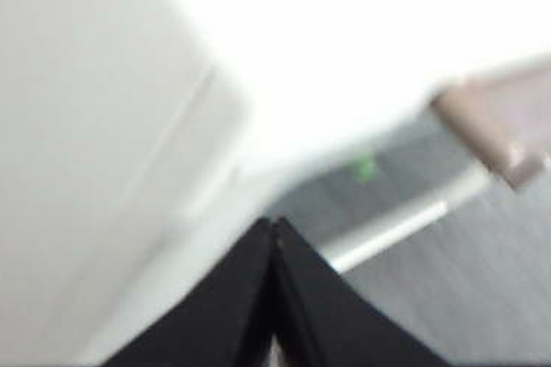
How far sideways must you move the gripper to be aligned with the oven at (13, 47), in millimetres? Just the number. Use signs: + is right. -66
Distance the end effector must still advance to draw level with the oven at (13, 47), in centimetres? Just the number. 5.7
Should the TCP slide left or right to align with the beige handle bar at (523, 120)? right
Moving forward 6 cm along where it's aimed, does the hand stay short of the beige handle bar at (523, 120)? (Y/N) Y
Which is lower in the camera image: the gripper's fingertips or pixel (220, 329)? pixel (220, 329)
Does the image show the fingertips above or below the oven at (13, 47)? below
